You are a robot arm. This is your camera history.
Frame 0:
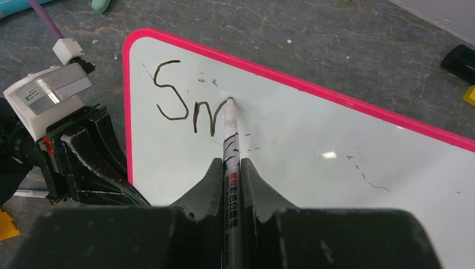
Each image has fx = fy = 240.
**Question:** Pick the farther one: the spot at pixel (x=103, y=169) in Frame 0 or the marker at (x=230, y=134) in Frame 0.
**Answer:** The spot at pixel (x=103, y=169) in Frame 0.

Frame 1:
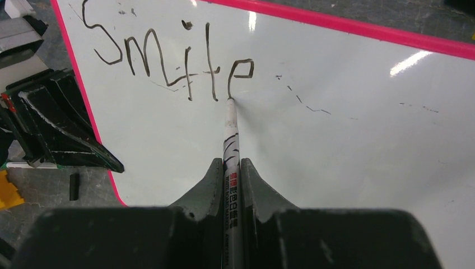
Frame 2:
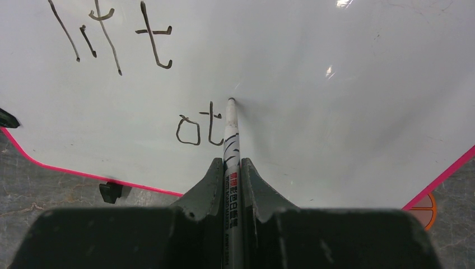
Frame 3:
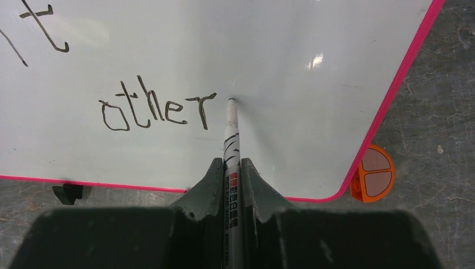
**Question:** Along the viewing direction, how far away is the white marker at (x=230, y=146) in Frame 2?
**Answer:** 13.6 cm.

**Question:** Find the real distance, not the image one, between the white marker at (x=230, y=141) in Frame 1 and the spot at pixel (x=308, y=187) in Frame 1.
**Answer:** 8.9 cm.

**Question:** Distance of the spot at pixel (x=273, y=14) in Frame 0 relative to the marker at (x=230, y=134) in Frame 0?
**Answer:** 33.9 cm.

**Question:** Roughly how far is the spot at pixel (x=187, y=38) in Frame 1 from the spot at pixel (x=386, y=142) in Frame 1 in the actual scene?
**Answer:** 14.0 cm.

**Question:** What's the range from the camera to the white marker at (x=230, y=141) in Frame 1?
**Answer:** 13.7 cm.

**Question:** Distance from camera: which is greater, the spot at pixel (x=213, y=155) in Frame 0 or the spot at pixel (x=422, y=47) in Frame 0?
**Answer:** The spot at pixel (x=422, y=47) in Frame 0.

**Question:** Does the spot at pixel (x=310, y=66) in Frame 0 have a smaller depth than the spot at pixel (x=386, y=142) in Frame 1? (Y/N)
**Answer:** N.

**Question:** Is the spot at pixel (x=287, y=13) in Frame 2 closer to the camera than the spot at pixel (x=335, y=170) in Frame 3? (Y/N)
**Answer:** Y.

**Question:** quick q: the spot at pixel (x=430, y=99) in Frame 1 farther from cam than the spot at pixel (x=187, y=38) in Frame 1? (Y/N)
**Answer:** N.

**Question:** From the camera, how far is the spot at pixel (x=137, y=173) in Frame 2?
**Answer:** 26.7 cm.

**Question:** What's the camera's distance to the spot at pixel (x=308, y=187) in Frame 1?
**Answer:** 19.1 cm.

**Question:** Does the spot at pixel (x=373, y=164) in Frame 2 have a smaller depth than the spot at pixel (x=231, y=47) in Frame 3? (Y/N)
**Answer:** N.

